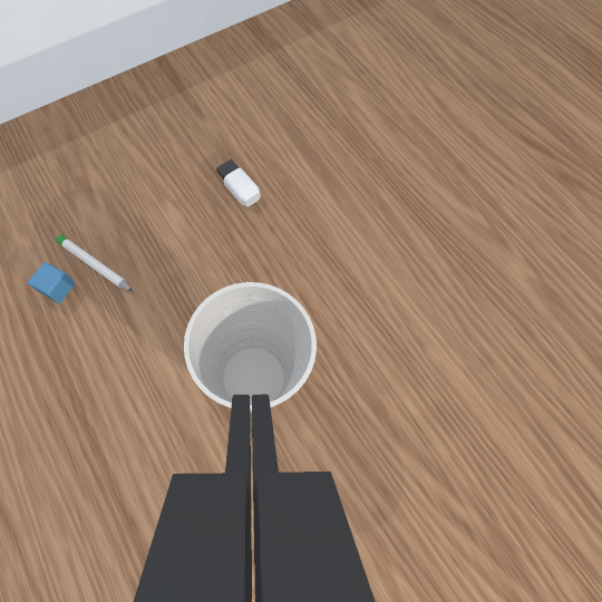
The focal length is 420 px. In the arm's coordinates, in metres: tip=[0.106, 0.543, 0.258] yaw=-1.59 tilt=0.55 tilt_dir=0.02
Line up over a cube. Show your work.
Cube: pixel (51, 282)
Going straight down, the gripper lands at: (257, 449)
Offset right in the image ≈ -0.185 m
Offset up in the image ≈ 0.144 m
Image right, in the arm's axes = (cos(yaw), sin(yaw)) = (cos(-1.59), sin(-1.59)) = (-0.019, -1.000)
Image up, in the arm's axes = (-sin(yaw), cos(yaw)) = (1.000, -0.019)
Move = offset right · image right + offset up · image up = -0.185 · (-0.019, -1.000) + 0.144 · (1.000, -0.019) = (0.148, 0.182) m
New position = tip + move = (0.106, 0.543) + (0.148, 0.182) = (0.254, 0.725) m
Distance to move = √(0.148² + 0.182²) = 0.235 m
Lined up to begin with (within 0.02 m)? 0.235 ≥ 0.02, so no
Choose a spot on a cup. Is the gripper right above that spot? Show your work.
Cup: pixel (250, 343)
Going straight down, the gripper lands at: (257, 449)
Offset right in the image ≈ -0.005 m
Offset up in the image ≈ 0.087 m
Image right, in the arm's axes = (cos(yaw), sin(yaw)) = (cos(-1.59), sin(-1.59)) = (-0.019, -1.000)
Image up, in the arm's axes = (-sin(yaw), cos(yaw)) = (1.000, -0.019)
Move = offset right · image right + offset up · image up = -0.005 · (-0.019, -1.000) + 0.087 · (1.000, -0.019) = (0.087, 0.003) m
New position = tip + move = (0.106, 0.543) + (0.087, 0.003) = (0.193, 0.546) m
Distance to move = √(0.087² + 0.003²) = 0.087 m
Lined up (within 0.02 m)? 0.087 ≥ 0.02, so no
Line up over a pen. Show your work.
Pen: pixel (93, 262)
Going straight down, the gripper lands at: (257, 449)
Offset right in the image ≈ -0.156 m
Offset up in the image ≈ 0.173 m
Image right, in the arm's axes = (cos(yaw), sin(yaw)) = (cos(-1.59), sin(-1.59)) = (-0.019, -1.000)
Image up, in the arm's axes = (-sin(yaw), cos(yaw)) = (1.000, -0.019)
Move = offset right · image right + offset up · image up = -0.156 · (-0.019, -1.000) + 0.173 · (1.000, -0.019) = (0.176, 0.153) m
New position = tip + move = (0.106, 0.543) + (0.176, 0.153) = (0.282, 0.696) m
Distance to move = √(0.176² + 0.153²) = 0.233 m
Lined up to begin with (within 0.02 m)? 0.233 ≥ 0.02, so no
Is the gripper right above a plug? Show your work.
Plug: pixel (239, 183)
Going straight down, the gripper lands at: (257, 449)
Offset right in the image ≈ -0.014 m
Offset up in the image ≈ 0.255 m
Image right, in the arm's axes = (cos(yaw), sin(yaw)) = (cos(-1.59), sin(-1.59)) = (-0.019, -1.000)
Image up, in the arm's axes = (-sin(yaw), cos(yaw)) = (1.000, -0.019)
Move = offset right · image right + offset up · image up = -0.014 · (-0.019, -1.000) + 0.255 · (1.000, -0.019) = (0.255, 0.009) m
New position = tip + move = (0.106, 0.543) + (0.255, 0.009) = (0.361, 0.552) m
Distance to move = √(0.255² + 0.009²) = 0.255 m
Lined up (within 0.02 m)? 0.255 ≥ 0.02, so no
